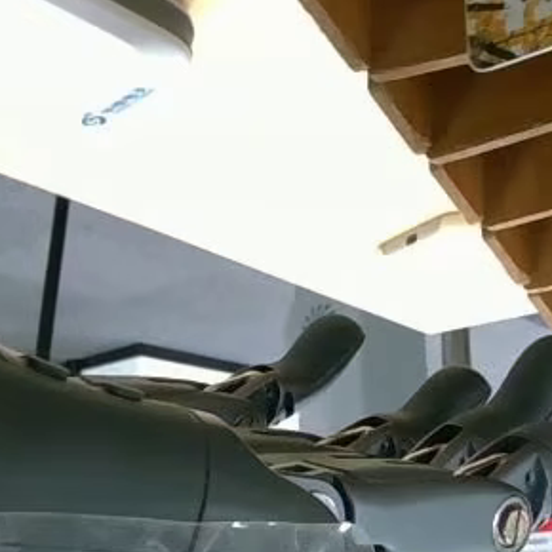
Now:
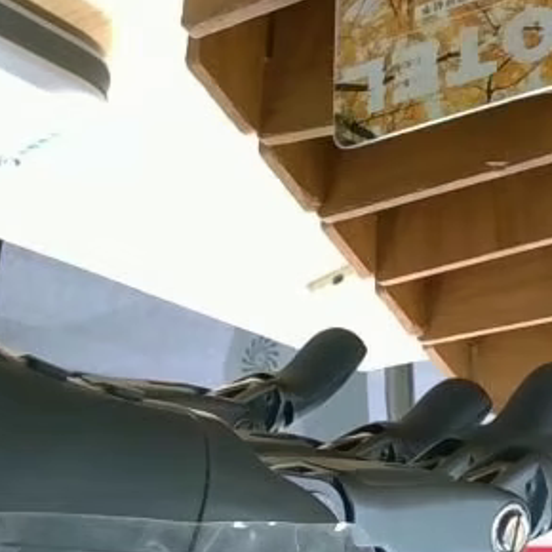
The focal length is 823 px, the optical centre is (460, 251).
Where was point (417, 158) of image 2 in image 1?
[540, 90]
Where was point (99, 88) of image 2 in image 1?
[186, 44]
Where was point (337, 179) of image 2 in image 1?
[451, 117]
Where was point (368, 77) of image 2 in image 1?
out of view
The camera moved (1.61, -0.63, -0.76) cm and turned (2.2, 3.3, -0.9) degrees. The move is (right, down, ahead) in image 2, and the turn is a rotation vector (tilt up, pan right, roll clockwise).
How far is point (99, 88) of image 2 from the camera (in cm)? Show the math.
Same point in image 1: (186, 44)
Lens distortion: small
With the camera's turn undone = (186, 44) rotated by (-2.2, -3.3, 0.9) degrees = (138, 69)
Shift in x = 138 - 99 = 39 px
Pixels from centre = 138 - 460 = -322 px
Depth = (focal length * move right - pixels from centre * move ahead) / shift = (823 * 1.61 - (-322) * (-0.76)) / 39 = (1325.03 - 244.72) / 39 = 1080.31 / 39 = 27.7 cm
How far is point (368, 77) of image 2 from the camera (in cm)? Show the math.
Same point in image 1: out of view, so can't triangulate
Estimated depth: about 14.3 cm
